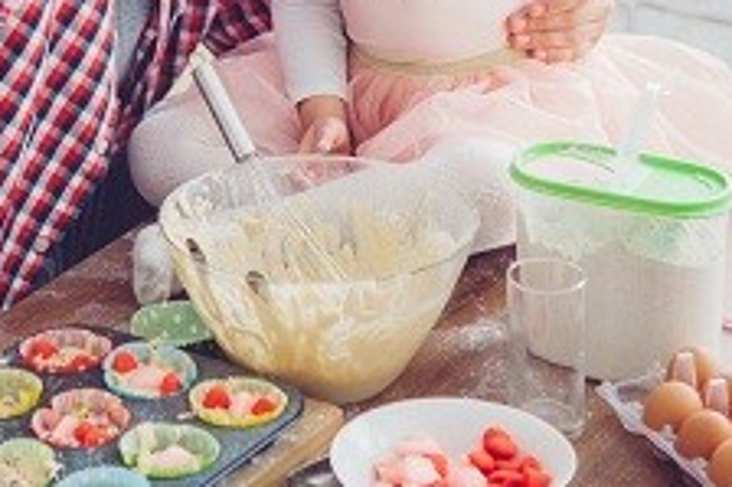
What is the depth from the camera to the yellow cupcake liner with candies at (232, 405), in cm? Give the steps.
Edges: (188, 401), (288, 401)
Physical span across the view ~ 7.5 cm
Span in pixels = 288 - 188 = 100 px
Focal length ~ 2330 px
Depth = focal length * physical span / span in pixels = 2330 * 7.5 / 100 = 174.8 cm
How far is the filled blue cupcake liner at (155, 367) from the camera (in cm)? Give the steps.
Edges: (102, 368), (197, 373)
Physical span across the view ~ 7.3 cm
Span in pixels = sqrt((197 - 102)**2 + (373 - 368)**2) = 95 px
Depth = focal length * physical span / span in pixels = 2330 * 7.3 / 95 = 179.0 cm
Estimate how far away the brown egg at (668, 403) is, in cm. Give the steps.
Edges: (642, 405), (702, 405)
Physical span across the view ~ 4.4 cm
Span in pixels = 702 - 642 = 60 px
Depth = focal length * physical span / span in pixels = 2330 * 4.4 / 60 = 170.9 cm
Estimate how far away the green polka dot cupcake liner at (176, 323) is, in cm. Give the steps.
Edges: (129, 331), (210, 332)
Physical span across the view ~ 6.6 cm
Span in pixels = sqrt((210 - 129)**2 + (332 - 331)**2) = 81 px
Depth = focal length * physical span / span in pixels = 2330 * 6.6 / 81 = 189.9 cm
